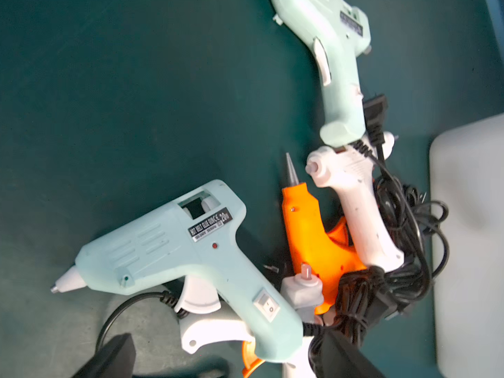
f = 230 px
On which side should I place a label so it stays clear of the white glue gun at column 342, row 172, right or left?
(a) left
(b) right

(a)

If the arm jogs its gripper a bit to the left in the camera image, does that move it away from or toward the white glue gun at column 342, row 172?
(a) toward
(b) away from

(b)

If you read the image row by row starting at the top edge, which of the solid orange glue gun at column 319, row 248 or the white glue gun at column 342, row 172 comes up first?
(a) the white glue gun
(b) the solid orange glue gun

(a)

